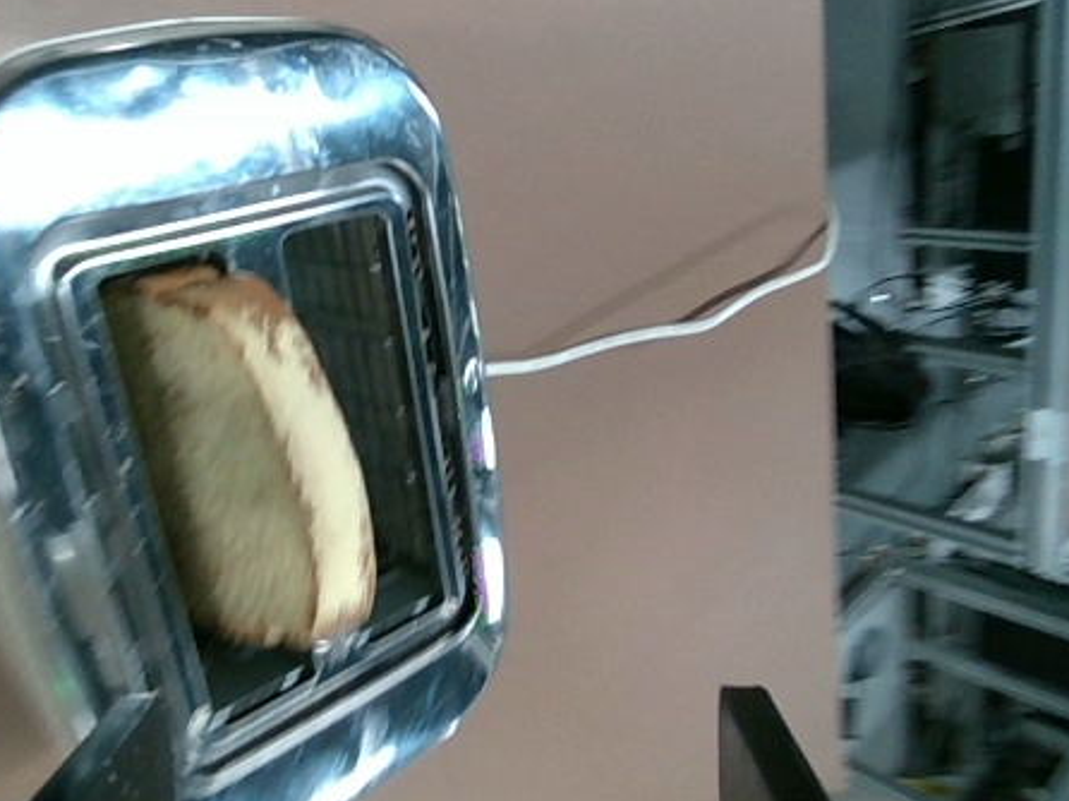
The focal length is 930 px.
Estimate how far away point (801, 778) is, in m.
0.118
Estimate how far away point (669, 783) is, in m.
0.761
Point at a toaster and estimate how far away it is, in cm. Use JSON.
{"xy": [272, 149], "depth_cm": 24.9}
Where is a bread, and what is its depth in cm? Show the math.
Pixel: (255, 473)
Edges: (198, 268), (303, 649)
Span in the image = sqrt((303 - 198)^2 + (649 - 268)^2) = 395 px
Physical span ≈ 10.5 cm
Depth = focal length * physical span / span in the image = 930 * 10.5 / 395 = 24.7 cm
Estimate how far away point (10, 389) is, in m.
0.217
